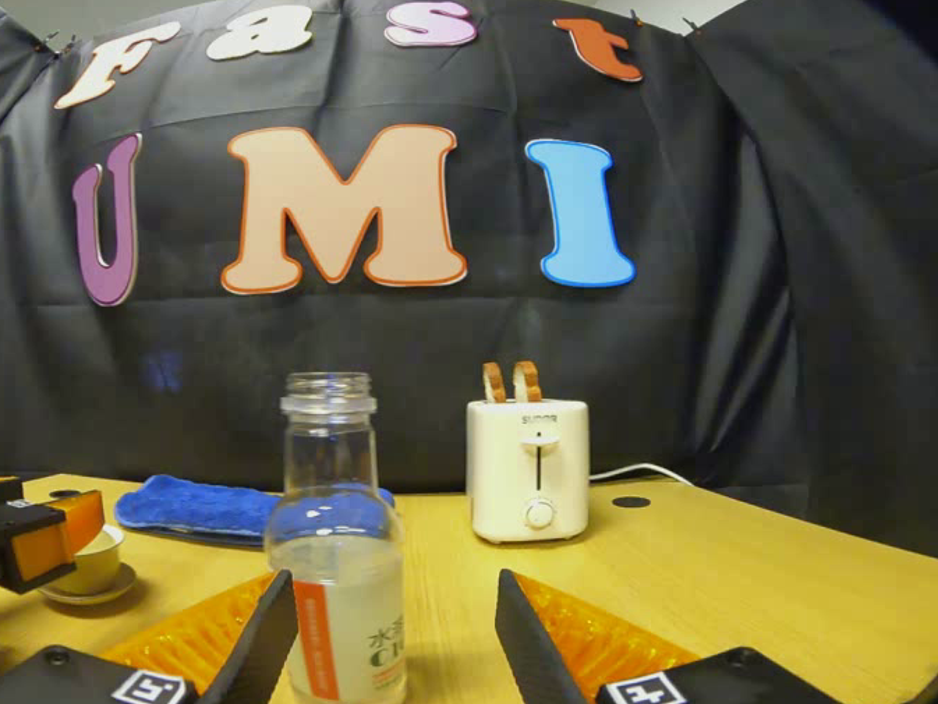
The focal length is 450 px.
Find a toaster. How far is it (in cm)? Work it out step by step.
Position in the image: (528, 466)
Endpoints: (467, 453), (590, 453)
Span in pixels = 590 - 467 = 123 px
Real span ≈ 13.1 cm
Depth = focal length × real span / span in pixels = 450 × 13.1 / 123 = 47.9 cm
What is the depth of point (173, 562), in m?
0.377
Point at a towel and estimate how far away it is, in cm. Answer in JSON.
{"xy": [193, 508], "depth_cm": 46.1}
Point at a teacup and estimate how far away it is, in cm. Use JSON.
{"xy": [91, 561], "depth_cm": 25.4}
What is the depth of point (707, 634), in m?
0.210
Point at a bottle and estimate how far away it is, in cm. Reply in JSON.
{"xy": [339, 570], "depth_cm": 16.4}
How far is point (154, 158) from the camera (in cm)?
61.8
